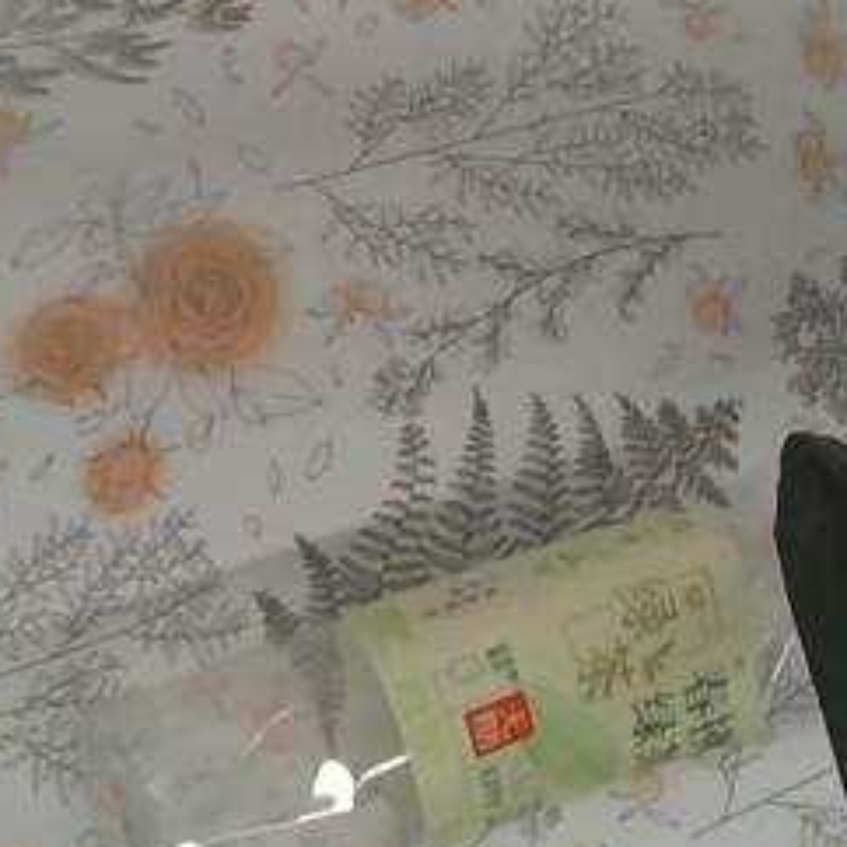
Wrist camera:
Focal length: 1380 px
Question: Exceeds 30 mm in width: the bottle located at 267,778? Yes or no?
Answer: yes

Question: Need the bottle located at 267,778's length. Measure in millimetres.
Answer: Around 171 mm, longest side.

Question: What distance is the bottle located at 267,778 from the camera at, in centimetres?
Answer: 32.7 cm or so.

